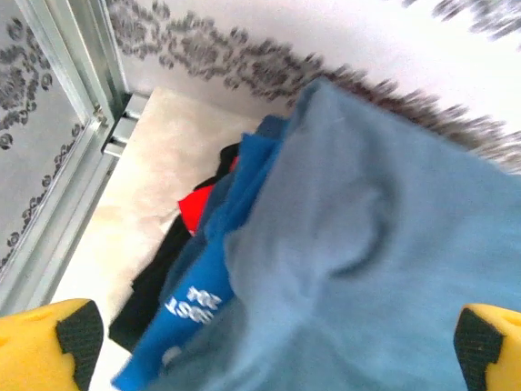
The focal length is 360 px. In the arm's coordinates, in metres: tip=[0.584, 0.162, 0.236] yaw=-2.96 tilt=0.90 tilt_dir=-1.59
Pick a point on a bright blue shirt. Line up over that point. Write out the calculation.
Bright blue shirt: pixel (204, 291)
Where the gripper would land: (232, 332)
Offset right in the picture ≈ -0.015 m
Offset up in the picture ≈ 0.020 m
Picture right, in the arm's axes = (cos(yaw), sin(yaw)) = (cos(-2.96), sin(-2.96)) = (-0.984, -0.181)
Picture up, in the arm's axes = (-sin(yaw), cos(yaw)) = (0.181, -0.984)
Move = offset right * picture right + offset up * picture up = -0.015 * (-0.984, -0.181) + 0.020 * (0.181, -0.984) = (0.018, -0.017) m
New position = tip + move = (0.584, 0.162) + (0.018, -0.017) = (0.602, 0.145) m
Length of the move = sqrt(0.018^2 + (-0.017)^2) = 0.025 m
Lined up to begin with (within 0.02 m)? 0.025 >= 0.02, so no
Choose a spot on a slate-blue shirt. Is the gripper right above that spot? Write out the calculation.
Slate-blue shirt: pixel (372, 268)
Where the gripper would land: (232, 332)
Offset right in the picture ≈ 0.065 m
Offset up in the picture ≈ 0.030 m
Picture right, in the arm's axes = (cos(yaw), sin(yaw)) = (cos(-2.96), sin(-2.96)) = (-0.984, -0.181)
Picture up, in the arm's axes = (-sin(yaw), cos(yaw)) = (0.181, -0.984)
Move = offset right * picture right + offset up * picture up = 0.065 * (-0.984, -0.181) + 0.030 * (0.181, -0.984) = (-0.059, -0.041) m
New position = tip + move = (0.584, 0.162) + (-0.059, -0.041) = (0.525, 0.121) m
Length of the move = sqrt((-0.059)^2 + (-0.041)^2) = 0.072 m
Lined up (within 0.02 m)? 0.072 >= 0.02, so no
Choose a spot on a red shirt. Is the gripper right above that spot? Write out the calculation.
Red shirt: pixel (195, 212)
Where the gripper would land: (232, 332)
Offset right in the picture ≈ -0.024 m
Offset up in the picture ≈ 0.077 m
Picture right, in the arm's axes = (cos(yaw), sin(yaw)) = (cos(-2.96), sin(-2.96)) = (-0.984, -0.181)
Picture up, in the arm's axes = (-sin(yaw), cos(yaw)) = (0.181, -0.984)
Move = offset right * picture right + offset up * picture up = -0.024 * (-0.984, -0.181) + 0.077 * (0.181, -0.984) = (0.038, -0.071) m
New position = tip + move = (0.584, 0.162) + (0.038, -0.071) = (0.622, 0.091) m
Length of the move = sqrt(0.038^2 + (-0.071)^2) = 0.081 m
Lined up (within 0.02 m)? 0.081 >= 0.02, so no
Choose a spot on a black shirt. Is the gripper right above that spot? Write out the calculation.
Black shirt: pixel (149, 295)
Where the gripper would land: (232, 332)
Offset right in the picture ≈ -0.050 m
Offset up in the picture ≈ 0.026 m
Picture right, in the arm's axes = (cos(yaw), sin(yaw)) = (cos(-2.96), sin(-2.96)) = (-0.984, -0.181)
Picture up, in the arm's axes = (-sin(yaw), cos(yaw)) = (0.181, -0.984)
Move = offset right * picture right + offset up * picture up = -0.050 * (-0.984, -0.181) + 0.026 * (0.181, -0.984) = (0.054, -0.017) m
New position = tip + move = (0.584, 0.162) + (0.054, -0.017) = (0.638, 0.145) m
Length of the move = sqrt(0.054^2 + (-0.017)^2) = 0.057 m
Lined up (within 0.02 m)? 0.057 >= 0.02, so no
